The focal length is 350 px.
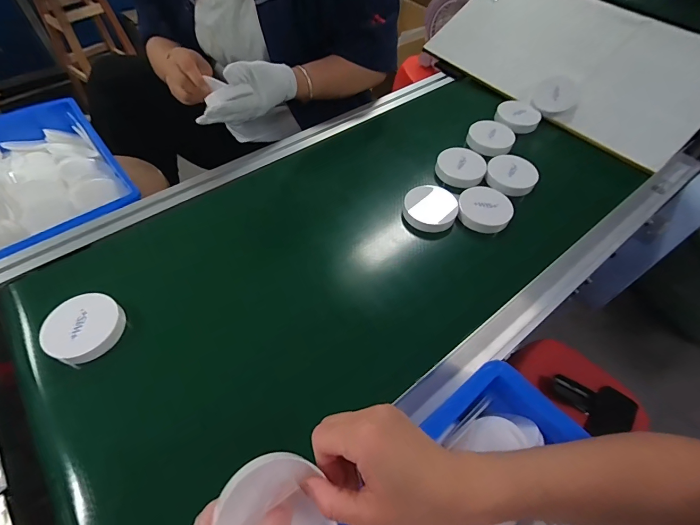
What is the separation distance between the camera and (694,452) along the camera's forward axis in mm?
256

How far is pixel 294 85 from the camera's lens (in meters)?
0.592

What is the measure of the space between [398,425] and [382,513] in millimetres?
51

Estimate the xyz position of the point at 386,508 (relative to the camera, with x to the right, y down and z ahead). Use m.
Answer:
(0.022, 0.150, 0.216)

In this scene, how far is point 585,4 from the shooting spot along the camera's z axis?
0.705 meters

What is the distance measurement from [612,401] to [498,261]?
526 millimetres

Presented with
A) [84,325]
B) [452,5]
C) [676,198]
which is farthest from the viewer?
[452,5]

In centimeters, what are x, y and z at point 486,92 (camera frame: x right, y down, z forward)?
(27.9, -34.9, 72.4)

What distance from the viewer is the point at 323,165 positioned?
0.752 metres

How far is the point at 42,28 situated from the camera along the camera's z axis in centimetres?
174.5

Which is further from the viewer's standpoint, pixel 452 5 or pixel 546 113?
pixel 452 5

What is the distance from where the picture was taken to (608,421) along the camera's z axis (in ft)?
2.674

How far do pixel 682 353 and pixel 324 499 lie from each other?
1.534 m

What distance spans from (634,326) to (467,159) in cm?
116.0

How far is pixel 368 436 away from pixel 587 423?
2.771 ft

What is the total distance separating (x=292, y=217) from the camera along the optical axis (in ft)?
2.594

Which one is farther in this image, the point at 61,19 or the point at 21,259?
the point at 61,19

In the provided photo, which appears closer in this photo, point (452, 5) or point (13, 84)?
point (452, 5)

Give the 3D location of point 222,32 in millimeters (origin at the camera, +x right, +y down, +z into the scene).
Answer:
(-221, -398, 613)

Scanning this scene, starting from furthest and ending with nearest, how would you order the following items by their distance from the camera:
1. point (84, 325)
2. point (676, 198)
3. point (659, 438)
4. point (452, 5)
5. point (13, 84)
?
point (13, 84)
point (452, 5)
point (676, 198)
point (84, 325)
point (659, 438)

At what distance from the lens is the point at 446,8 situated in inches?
47.68

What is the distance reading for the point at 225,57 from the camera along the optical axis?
25.39 inches

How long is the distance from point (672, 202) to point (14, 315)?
3.163 feet
